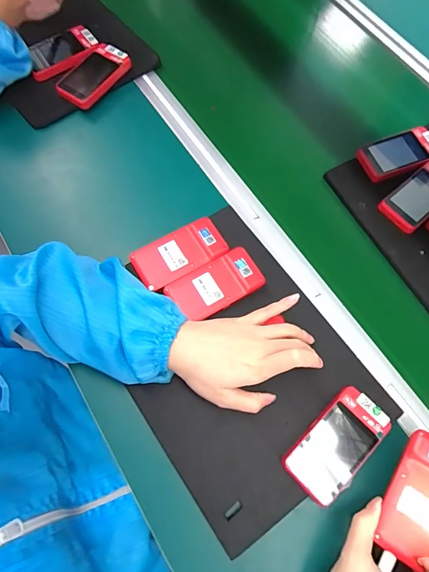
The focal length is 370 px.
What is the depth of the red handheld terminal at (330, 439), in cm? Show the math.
Endpoints: (374, 402), (300, 487)
Physical size ≈ 12.4 cm
Size in pixels = sqrt((374 - 300)^2 + (487 - 402)^2) = 113 px
Depth = focal length * physical size / size in pixels = 370 * 12.4 / 113 = 40.6 cm
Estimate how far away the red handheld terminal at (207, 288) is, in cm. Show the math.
Endpoints: (178, 307), (255, 263)
Physical size ≈ 11.4 cm
Size in pixels = sqrt((255 - 178)^2 + (307 - 263)^2) = 89 px
Depth = focal length * physical size / size in pixels = 370 * 11.4 / 89 = 47.4 cm
